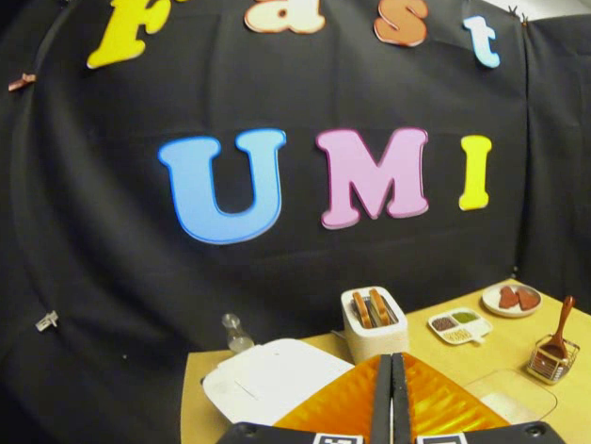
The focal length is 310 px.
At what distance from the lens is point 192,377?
0.695m

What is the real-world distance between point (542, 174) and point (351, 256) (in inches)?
34.71

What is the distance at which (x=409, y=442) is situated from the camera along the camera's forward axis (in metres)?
0.061

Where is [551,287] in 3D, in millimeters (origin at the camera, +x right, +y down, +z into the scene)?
(1037, 334, 895)

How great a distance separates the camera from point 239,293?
828mm

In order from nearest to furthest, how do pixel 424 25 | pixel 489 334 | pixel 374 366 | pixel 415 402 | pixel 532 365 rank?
pixel 415 402 → pixel 374 366 → pixel 532 365 → pixel 489 334 → pixel 424 25

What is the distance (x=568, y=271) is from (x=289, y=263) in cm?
108.7

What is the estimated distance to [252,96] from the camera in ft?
2.381

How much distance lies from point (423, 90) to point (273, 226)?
2.117 ft

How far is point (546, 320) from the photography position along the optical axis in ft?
2.029

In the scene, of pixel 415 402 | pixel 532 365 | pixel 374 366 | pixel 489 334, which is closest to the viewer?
pixel 415 402

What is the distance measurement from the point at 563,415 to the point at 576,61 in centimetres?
133.8

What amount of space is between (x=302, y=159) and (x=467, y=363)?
71.7 centimetres

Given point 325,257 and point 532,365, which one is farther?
point 325,257

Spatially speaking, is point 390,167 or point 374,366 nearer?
point 374,366

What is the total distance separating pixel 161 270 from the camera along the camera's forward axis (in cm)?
77.1

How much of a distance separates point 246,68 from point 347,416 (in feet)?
2.725

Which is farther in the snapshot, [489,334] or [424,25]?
[424,25]

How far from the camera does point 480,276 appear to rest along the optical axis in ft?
3.269

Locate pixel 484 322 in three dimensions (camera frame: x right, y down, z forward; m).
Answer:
(0.499, 0.328, 0.670)

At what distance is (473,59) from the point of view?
30.82 inches

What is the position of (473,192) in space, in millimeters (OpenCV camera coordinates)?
(609, -118, 904)

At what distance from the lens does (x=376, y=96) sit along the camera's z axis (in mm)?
773
